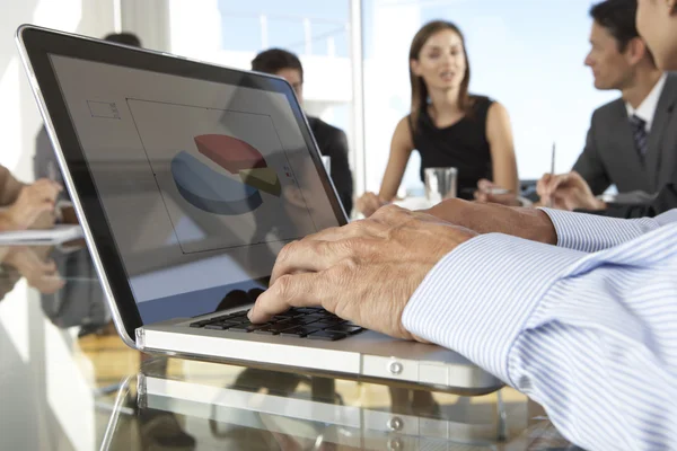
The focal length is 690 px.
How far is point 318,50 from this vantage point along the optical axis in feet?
16.3

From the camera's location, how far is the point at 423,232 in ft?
1.32

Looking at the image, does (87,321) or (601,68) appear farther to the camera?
(601,68)

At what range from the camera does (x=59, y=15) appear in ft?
13.3

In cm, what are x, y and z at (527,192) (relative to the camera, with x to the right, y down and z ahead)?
(115, -20, 418)

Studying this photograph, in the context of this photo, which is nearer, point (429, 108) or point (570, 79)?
point (429, 108)

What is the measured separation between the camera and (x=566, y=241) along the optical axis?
1.86ft

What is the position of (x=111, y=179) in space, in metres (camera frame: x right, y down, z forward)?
(-0.17, -0.03, 0.50)

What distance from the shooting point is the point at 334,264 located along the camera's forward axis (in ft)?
1.35

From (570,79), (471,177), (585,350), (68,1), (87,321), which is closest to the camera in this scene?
(585,350)

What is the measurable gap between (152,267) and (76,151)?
0.32 ft

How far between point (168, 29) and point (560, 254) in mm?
4535

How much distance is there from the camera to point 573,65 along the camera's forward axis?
5188 mm

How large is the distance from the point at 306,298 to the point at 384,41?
16.6ft

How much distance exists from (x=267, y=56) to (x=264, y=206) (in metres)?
2.68

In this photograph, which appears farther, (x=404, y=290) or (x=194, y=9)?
(x=194, y=9)

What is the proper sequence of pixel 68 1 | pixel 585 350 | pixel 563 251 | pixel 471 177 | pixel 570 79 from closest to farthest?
pixel 585 350 < pixel 563 251 < pixel 471 177 < pixel 68 1 < pixel 570 79

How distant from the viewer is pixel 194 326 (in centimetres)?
43

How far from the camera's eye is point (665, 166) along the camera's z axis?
235 cm

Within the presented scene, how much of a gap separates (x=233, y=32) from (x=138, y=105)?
436 centimetres

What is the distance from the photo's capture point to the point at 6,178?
5.86ft

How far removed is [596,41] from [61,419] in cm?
362

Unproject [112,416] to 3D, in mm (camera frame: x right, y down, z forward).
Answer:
(-106, 90, 322)
